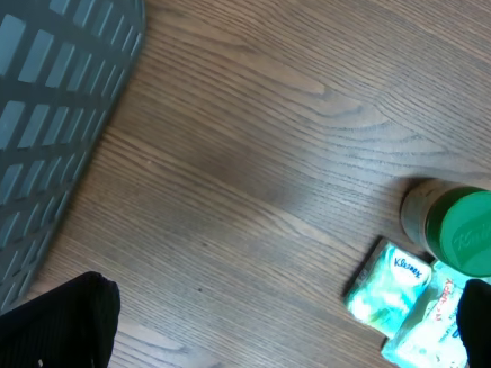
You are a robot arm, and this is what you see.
**Question:** How distant is the jar at pixel x=461, y=221 from the gripper fingertips? Round it.
**Answer:** 22 centimeters

**Question:** Along the approach direction, how far is the grey basket at pixel x=33, y=25 past the fingertips? Round it.
**Answer:** 10 centimeters

**Question:** Figure out whether the grey basket at pixel x=33, y=25 lies left or right of the hand.
**Answer:** Left

**Question:** Please tell me if, in the camera image, the end effector must shift up or down to be aimed at the grey basket at pixel x=33, y=25.
**Answer:** Up

